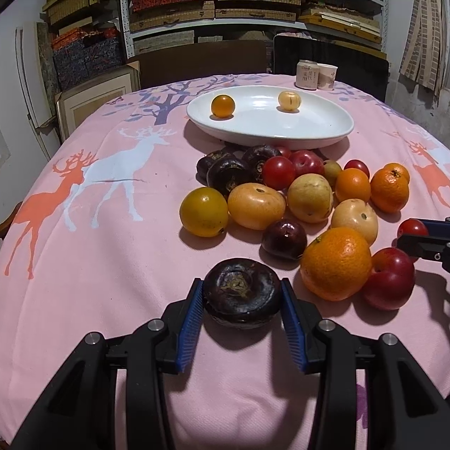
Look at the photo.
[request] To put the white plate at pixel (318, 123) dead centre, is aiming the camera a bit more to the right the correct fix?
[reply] yes
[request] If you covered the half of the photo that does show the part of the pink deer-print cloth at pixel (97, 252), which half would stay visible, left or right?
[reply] right
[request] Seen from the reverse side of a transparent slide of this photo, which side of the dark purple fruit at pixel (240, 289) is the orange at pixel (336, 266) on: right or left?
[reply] left
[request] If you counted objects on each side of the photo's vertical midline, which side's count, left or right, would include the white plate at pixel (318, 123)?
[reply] right
